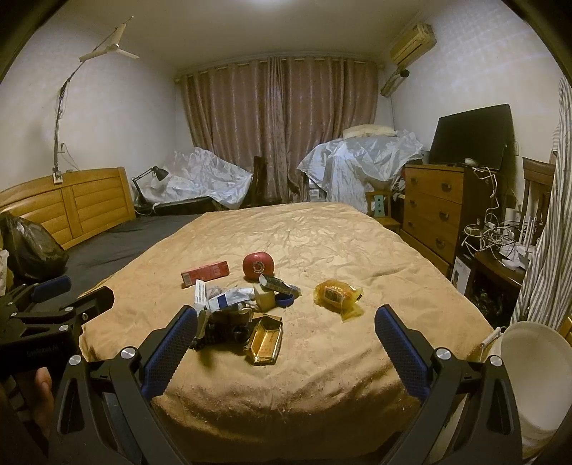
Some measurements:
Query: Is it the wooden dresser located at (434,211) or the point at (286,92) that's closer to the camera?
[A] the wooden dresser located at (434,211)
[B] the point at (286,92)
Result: A
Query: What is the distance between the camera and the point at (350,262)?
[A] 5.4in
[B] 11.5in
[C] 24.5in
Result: C
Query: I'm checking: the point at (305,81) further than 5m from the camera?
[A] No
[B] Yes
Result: A
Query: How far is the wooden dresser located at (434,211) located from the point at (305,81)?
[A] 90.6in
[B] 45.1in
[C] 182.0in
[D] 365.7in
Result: A
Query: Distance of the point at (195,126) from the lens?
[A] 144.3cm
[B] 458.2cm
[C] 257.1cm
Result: C
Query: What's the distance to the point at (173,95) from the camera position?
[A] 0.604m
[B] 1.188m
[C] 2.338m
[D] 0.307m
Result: C
